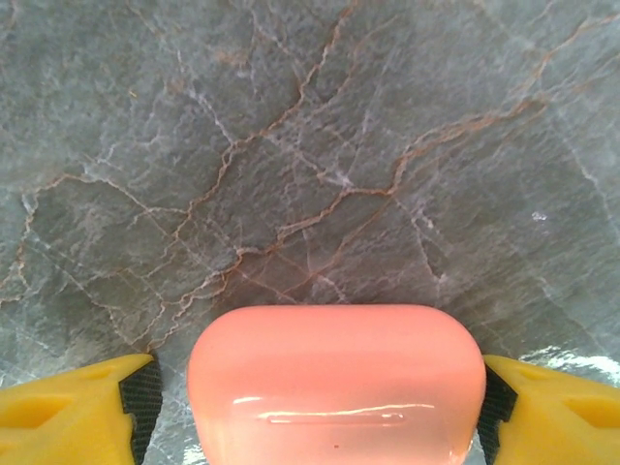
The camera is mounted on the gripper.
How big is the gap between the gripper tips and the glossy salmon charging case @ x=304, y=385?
Roughly 2.6 cm.
